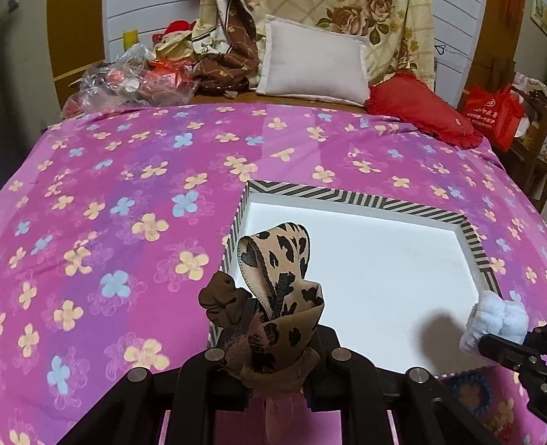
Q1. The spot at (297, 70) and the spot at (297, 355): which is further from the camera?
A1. The spot at (297, 70)

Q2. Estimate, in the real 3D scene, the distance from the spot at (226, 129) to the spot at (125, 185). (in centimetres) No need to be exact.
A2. 24 cm

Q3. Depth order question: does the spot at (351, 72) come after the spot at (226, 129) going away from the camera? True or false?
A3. True

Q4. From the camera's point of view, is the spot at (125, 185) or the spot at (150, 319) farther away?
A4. The spot at (125, 185)

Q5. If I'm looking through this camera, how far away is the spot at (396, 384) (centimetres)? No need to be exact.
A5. 6 cm

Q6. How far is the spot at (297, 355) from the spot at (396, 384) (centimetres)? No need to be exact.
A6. 3 cm

